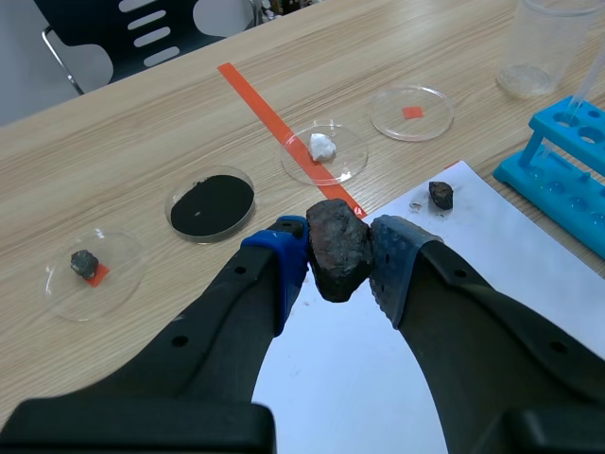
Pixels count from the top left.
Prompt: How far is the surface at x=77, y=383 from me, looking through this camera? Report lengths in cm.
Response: Roughly 28.3 cm

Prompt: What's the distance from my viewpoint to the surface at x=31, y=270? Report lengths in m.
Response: Roughly 0.348 m

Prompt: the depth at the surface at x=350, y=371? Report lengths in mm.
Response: Roughly 269 mm

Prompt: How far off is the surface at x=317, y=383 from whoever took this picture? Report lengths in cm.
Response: Roughly 26.6 cm

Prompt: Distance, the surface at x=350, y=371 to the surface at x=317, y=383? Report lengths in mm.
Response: Roughly 26 mm

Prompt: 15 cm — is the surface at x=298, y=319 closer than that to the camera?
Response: No

